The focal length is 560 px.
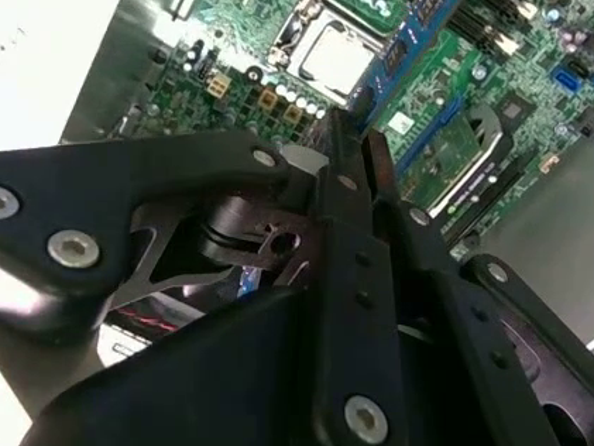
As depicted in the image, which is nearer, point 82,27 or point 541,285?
point 82,27

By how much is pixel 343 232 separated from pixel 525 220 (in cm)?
30.0

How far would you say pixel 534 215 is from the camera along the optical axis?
0.359 m

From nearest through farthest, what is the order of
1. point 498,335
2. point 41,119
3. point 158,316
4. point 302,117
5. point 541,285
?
point 498,335 → point 41,119 → point 158,316 → point 541,285 → point 302,117

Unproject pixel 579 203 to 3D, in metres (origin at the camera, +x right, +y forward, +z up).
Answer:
(0.167, 0.326, 0.011)

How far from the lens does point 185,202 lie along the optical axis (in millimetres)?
100

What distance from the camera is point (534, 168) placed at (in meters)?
0.360

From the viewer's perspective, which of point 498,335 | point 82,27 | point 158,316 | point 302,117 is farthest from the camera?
point 302,117

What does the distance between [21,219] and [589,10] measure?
0.328m

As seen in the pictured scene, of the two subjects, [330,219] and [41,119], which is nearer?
[330,219]

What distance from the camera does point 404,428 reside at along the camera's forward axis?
0.069 metres

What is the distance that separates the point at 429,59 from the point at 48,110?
21.6cm

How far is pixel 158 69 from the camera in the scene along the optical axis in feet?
1.143

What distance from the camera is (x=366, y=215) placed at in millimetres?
118

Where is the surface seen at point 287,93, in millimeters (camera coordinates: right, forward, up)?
(-6, 344, 80)

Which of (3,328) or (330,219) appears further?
(330,219)

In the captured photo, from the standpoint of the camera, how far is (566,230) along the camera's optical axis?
1.067ft

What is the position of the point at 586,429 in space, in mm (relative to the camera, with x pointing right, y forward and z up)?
(51, 99, -36)

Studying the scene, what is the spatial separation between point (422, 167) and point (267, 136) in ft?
0.337

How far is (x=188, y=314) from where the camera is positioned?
0.845 ft

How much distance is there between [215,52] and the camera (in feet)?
1.100

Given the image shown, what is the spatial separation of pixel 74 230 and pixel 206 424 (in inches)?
1.24

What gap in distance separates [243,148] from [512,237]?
0.982 ft
